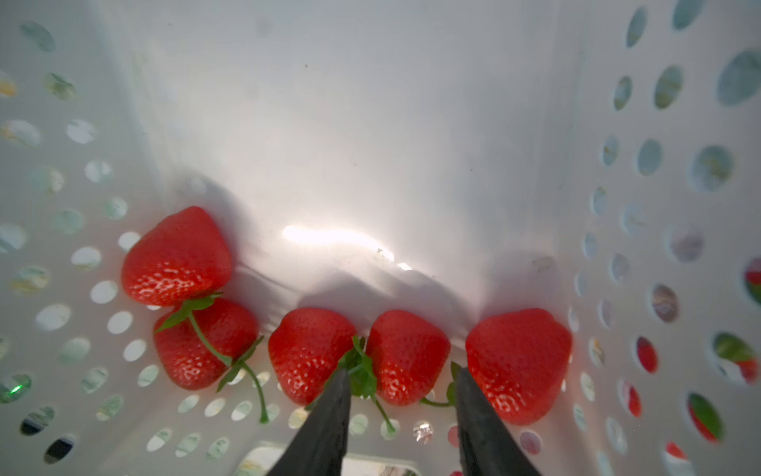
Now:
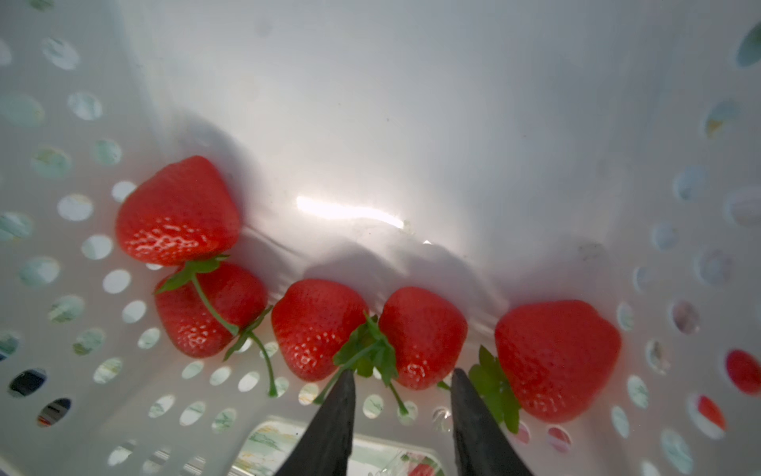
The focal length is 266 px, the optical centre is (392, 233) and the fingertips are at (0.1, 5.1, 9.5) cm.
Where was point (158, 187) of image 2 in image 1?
[159, 236]
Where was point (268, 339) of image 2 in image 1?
[261, 369]
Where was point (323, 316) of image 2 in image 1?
[312, 343]
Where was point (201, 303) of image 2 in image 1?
[196, 337]
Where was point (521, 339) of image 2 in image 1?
[483, 346]
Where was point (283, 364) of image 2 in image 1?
[277, 390]
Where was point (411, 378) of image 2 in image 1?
[395, 395]
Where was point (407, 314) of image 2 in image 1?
[392, 335]
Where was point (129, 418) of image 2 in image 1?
[129, 453]
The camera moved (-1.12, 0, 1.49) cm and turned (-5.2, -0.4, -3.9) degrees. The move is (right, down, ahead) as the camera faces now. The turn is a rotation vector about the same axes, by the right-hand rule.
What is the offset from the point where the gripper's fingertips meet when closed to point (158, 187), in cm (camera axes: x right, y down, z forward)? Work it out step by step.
In image 1: (159, 236)
Lens distortion: small
With the camera's turn undone = (159, 236) rotated by (5.2, 0.4, 3.9) degrees = (162, 196)
Shift in y = 196 - 187 = 9 px, too small to triangulate
Depth ≈ 10.4 cm
Right of the camera = (x - centre x) * depth / focal length = (158 - 392) * 10.4 / 266 = -9.1 cm
Down from the camera = (y - centre y) * depth / focal length = (187 - 233) * 10.4 / 266 = -1.8 cm
Offset = (right, down, depth) - fingertips = (-9.1, -1.8, 10.4) - (0.1, 5.1, 9.5) = (-9.2, -6.9, 0.9) cm
Between the fingers? no
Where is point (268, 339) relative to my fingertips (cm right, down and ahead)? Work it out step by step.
In image 1: (261, 369)
Lens distortion: small
With the camera's turn undone = (261, 369) rotated by (5.2, 0.4, 3.9) degrees = (261, 331)
Shift in y = 331 - 339 = -8 px, too small to triangulate
Depth ≈ 13.7 cm
Right of the camera ≈ -6.4 cm
Down from the camera ≈ 5.1 cm
Offset = (right, down, depth) - fingertips = (-6.4, 5.1, 13.7) - (0.1, 5.1, 9.5) = (-6.5, 0.0, 4.2) cm
Between the fingers? no
